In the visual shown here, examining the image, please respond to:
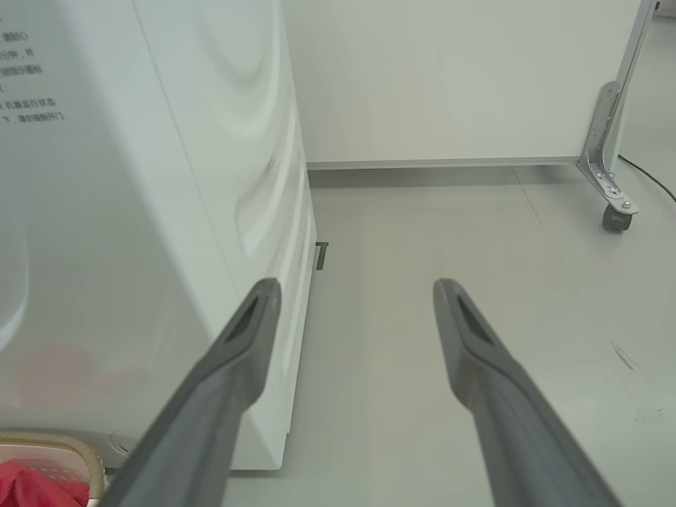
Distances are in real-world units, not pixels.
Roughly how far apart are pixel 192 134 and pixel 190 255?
0.079 m

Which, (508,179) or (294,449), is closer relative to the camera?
(294,449)

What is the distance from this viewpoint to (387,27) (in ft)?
2.389

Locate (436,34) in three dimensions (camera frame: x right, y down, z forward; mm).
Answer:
(176, -396, 730)

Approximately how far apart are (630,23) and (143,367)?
927 millimetres

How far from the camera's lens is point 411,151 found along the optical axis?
0.866m

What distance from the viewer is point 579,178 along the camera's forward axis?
938 millimetres

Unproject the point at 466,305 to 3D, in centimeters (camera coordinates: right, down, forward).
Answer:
(3.3, 1.4, 10.1)

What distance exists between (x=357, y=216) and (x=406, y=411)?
486 mm

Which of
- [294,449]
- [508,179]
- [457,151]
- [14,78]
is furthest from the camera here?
[508,179]

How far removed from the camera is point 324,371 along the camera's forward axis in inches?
22.42

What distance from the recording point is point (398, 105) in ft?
2.660

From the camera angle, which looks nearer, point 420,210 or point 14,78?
point 14,78

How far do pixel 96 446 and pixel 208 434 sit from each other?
0.447 meters

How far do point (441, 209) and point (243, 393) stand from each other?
2.799 ft

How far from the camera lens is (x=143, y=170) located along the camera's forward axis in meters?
0.200

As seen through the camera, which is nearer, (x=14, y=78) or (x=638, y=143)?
(x=14, y=78)

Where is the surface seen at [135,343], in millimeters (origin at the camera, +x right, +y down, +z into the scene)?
(-149, 66, 281)

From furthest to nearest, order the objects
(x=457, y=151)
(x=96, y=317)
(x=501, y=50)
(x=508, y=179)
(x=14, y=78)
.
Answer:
(x=508, y=179) → (x=457, y=151) → (x=501, y=50) → (x=96, y=317) → (x=14, y=78)

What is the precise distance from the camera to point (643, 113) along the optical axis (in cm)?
121.3

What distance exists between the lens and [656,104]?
1265mm

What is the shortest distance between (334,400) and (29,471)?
1.117ft

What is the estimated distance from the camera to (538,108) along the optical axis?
2.606 feet
